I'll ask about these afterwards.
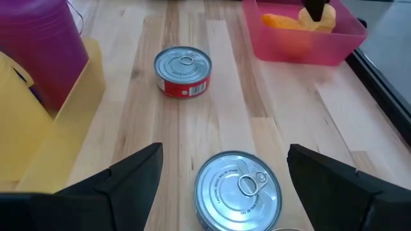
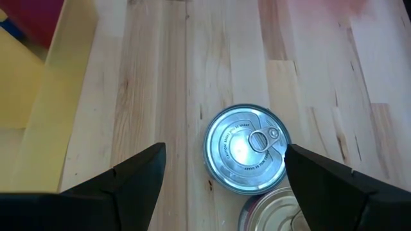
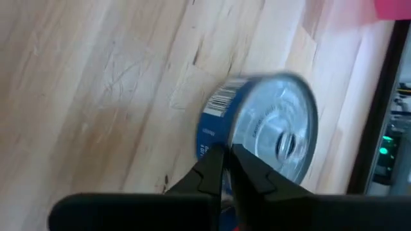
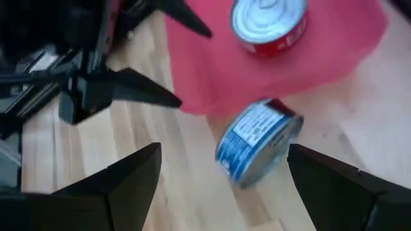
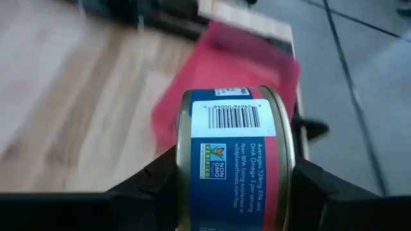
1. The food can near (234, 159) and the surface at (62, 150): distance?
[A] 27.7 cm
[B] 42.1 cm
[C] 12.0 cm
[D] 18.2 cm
A
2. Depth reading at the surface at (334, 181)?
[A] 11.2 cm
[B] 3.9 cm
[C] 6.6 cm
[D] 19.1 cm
C
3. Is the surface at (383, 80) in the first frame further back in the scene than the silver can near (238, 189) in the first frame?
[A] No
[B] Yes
B
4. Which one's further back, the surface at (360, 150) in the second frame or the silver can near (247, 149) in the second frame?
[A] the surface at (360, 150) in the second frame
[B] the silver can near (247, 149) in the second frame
A
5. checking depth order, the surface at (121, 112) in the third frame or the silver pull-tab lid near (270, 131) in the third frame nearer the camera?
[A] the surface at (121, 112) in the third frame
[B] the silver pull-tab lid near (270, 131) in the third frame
A
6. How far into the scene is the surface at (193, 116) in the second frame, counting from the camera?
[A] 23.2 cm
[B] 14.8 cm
A
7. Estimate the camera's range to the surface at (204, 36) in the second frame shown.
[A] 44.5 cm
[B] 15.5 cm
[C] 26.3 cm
C
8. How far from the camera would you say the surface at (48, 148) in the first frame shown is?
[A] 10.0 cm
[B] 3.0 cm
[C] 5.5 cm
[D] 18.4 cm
D
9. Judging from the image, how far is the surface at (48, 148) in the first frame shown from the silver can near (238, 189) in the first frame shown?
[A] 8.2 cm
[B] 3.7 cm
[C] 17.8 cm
C
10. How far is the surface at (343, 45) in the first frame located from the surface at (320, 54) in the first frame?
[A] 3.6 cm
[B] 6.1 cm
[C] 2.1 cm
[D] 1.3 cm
A
